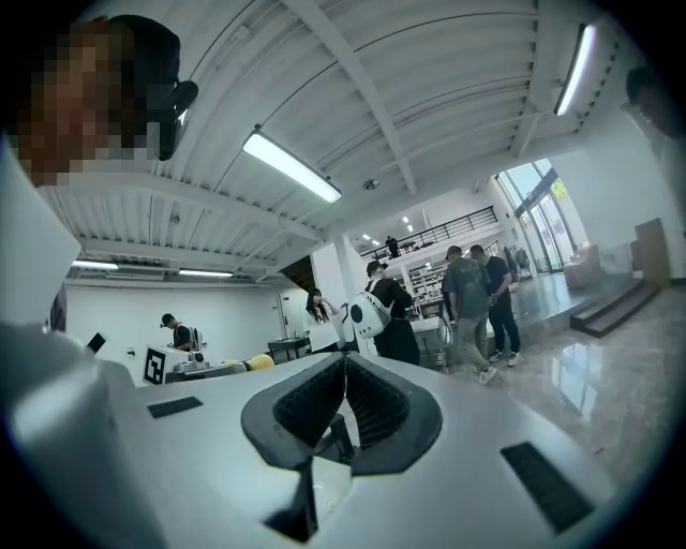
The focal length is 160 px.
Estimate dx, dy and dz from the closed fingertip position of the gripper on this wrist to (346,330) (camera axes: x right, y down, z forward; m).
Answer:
(0.055, 1.198, 3.303)

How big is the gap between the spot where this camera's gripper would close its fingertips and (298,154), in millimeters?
1909

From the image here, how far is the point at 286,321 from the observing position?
15.263ft

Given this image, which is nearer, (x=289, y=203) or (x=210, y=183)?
(x=210, y=183)

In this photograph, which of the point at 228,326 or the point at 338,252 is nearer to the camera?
the point at 338,252

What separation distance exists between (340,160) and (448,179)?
67.34 inches

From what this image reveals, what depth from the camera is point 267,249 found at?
332.8 cm

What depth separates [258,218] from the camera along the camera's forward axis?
6.623 feet

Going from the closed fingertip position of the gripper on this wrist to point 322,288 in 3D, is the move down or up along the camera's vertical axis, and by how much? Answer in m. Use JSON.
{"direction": "down", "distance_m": 0.286}

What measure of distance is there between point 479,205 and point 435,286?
4139mm

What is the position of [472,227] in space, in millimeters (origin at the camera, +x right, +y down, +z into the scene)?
(5487, -1958, 5784)

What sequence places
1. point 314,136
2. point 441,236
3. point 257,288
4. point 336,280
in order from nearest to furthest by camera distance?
point 314,136 → point 336,280 → point 257,288 → point 441,236

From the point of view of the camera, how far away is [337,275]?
3734 millimetres

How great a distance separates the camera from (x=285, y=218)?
2.44 meters

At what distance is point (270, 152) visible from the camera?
1.04m

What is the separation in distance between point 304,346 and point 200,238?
289.4 cm

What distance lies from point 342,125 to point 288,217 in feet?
5.30

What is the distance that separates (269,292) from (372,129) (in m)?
4.90

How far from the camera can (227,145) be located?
41.44 inches

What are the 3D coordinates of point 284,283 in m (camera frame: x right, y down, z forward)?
(-1.971, 0.339, 5.138)

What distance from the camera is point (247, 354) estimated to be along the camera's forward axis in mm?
3885

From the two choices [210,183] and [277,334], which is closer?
[210,183]

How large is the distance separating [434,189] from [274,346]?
13.860ft

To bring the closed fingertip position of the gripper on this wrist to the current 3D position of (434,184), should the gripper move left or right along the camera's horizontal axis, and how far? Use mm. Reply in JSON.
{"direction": "right", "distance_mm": 1414}

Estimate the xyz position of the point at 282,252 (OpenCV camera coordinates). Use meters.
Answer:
(-1.477, -0.496, 3.697)

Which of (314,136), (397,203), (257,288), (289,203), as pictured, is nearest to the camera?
(314,136)

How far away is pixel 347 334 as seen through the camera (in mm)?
3399
